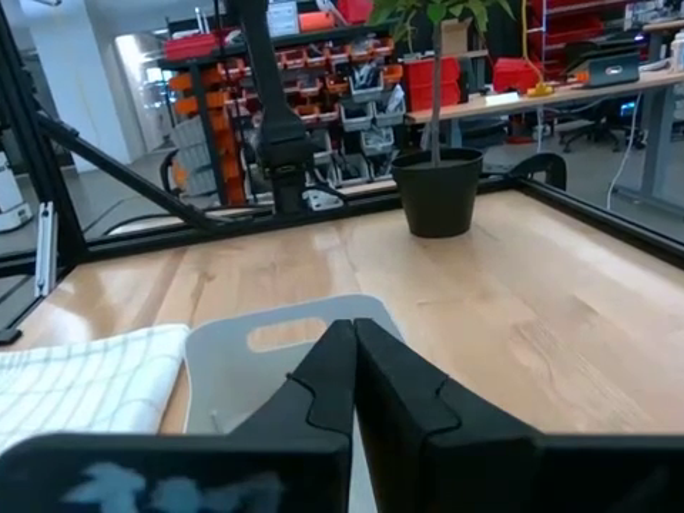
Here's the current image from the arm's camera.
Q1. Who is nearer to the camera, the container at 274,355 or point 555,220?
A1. The container at 274,355 is nearer.

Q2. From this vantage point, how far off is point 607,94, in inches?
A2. 95.1 in or so.

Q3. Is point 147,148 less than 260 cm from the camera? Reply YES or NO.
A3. NO

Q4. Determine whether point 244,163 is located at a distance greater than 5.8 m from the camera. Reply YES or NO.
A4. NO

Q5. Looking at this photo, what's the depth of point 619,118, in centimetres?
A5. Maybe 425.0 cm.

